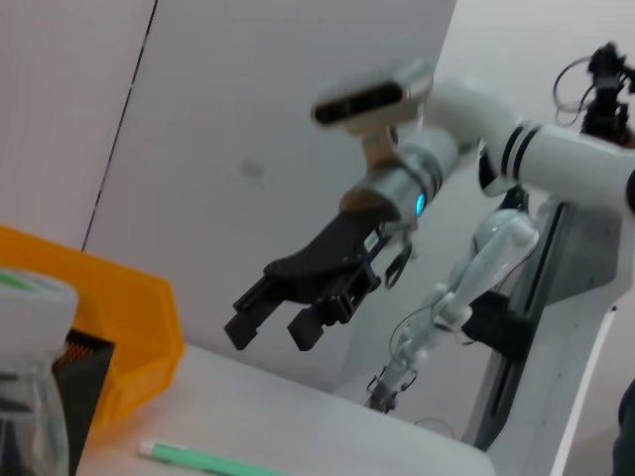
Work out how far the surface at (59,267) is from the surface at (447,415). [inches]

About 92.2 in.

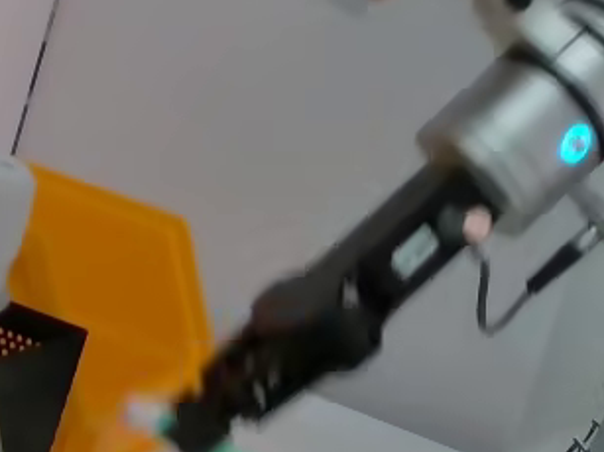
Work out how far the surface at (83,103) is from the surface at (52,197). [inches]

About 13.1 in.

